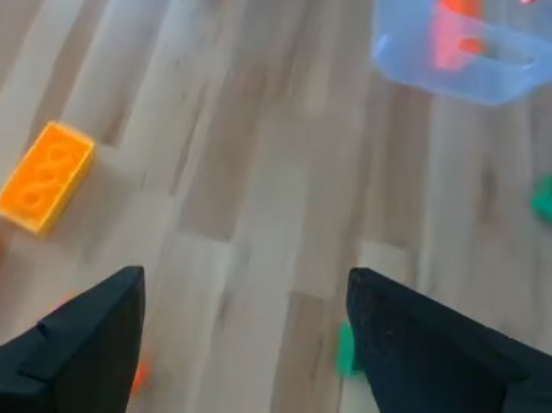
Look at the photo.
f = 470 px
Does pushing the gripper 60 centimetres ahead make its fingertips overshoot the orange brick at x=447, y=42? Reply YES or NO. YES
Comparing the gripper with the orange brick at x=447, y=42, is the gripper the one farther to the right? Reply YES or NO. NO
